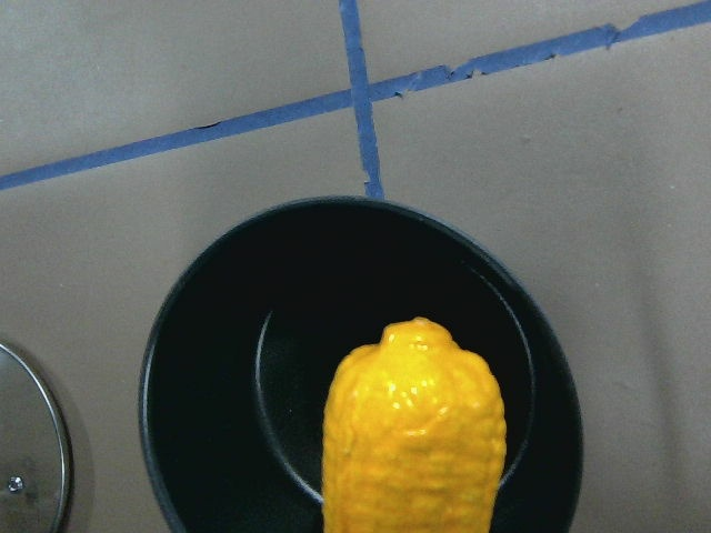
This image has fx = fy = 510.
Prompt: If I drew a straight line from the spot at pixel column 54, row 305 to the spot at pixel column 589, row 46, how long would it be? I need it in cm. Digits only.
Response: 35.9

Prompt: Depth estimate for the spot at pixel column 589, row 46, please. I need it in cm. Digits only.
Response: 25.3

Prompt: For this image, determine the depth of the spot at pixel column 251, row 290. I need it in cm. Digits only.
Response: 26.6

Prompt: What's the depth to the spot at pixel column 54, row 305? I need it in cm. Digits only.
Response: 34.7

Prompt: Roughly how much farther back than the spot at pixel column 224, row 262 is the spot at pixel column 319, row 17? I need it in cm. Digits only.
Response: 6.2

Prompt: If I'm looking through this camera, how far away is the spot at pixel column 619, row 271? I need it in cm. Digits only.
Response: 25.0

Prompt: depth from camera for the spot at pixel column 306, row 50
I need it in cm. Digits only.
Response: 29.5

